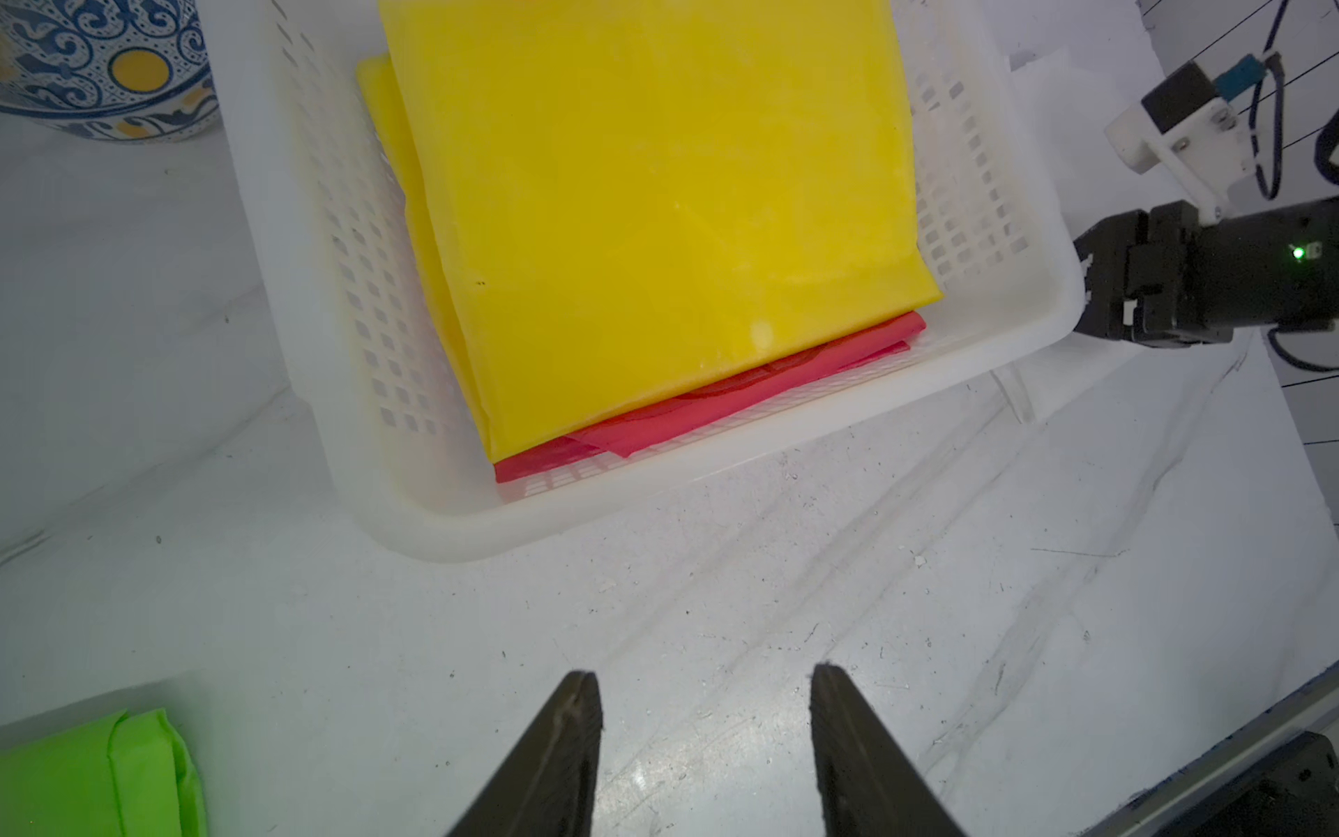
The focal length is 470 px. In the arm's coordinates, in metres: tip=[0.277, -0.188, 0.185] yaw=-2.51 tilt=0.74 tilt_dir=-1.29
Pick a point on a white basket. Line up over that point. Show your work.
White basket: pixel (721, 458)
Where the gripper would land: (591, 587)
Error right in the image ≈ 0.036 m
Error up in the image ≈ 0.053 m
Image right, in the arm's axes = (cos(yaw), sin(yaw)) = (cos(-2.51), sin(-2.51)) = (-0.807, -0.590)
Image up, in the arm's axes = (-sin(yaw), cos(yaw)) = (0.590, -0.807)
Move = error right · image right + error up · image up = 0.036 · (-0.807, -0.590) + 0.053 · (0.590, -0.807) = (0.002, -0.064) m
Goal = tip + move = (0.277, -0.188) + (0.002, -0.064) = (0.279, -0.252) m
Distance to move = √(0.002² + (-0.064)²) = 0.064 m
Lined up already (within 0.02 m)? 0.064 ≥ 0.02, so no
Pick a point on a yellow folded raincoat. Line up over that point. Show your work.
Yellow folded raincoat: pixel (653, 217)
Where the gripper would land: (591, 587)
Error right in the image ≈ 0.014 m
Error up in the image ≈ 0.157 m
Image right, in the arm's axes = (cos(yaw), sin(yaw)) = (cos(-2.51), sin(-2.51)) = (-0.807, -0.590)
Image up, in the arm's axes = (-sin(yaw), cos(yaw)) = (0.590, -0.807)
Move = error right · image right + error up · image up = 0.014 · (-0.807, -0.590) + 0.157 · (0.590, -0.807) = (0.081, -0.135) m
Goal = tip + move = (0.277, -0.188) + (0.081, -0.135) = (0.358, -0.323) m
Distance to move = √(0.081² + (-0.135)²) = 0.157 m
Lined up already (within 0.02 m)? 0.157 ≥ 0.02, so no
